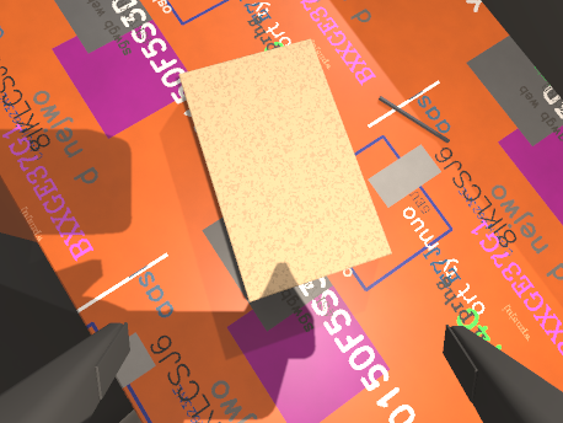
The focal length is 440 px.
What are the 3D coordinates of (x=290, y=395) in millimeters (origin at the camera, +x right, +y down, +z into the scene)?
(8, 166, 402)

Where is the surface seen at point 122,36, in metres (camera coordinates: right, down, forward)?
(-0.166, -0.183, 0.461)

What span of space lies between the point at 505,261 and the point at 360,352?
171mm

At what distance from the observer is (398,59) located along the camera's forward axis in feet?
1.556

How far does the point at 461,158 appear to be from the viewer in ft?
1.497

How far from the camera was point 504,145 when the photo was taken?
18.17 inches

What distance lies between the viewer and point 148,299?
411 mm

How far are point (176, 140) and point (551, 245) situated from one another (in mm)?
390

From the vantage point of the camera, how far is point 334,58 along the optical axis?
1.543 feet

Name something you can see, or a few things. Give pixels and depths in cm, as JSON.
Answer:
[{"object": "box", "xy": [283, 169], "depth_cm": 39.9}]

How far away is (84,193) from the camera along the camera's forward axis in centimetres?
42.7

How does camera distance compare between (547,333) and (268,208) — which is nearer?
(268,208)

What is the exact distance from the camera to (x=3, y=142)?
432mm

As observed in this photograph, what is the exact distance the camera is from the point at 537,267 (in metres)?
0.438

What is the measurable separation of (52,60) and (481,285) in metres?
0.485

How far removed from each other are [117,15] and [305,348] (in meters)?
0.391
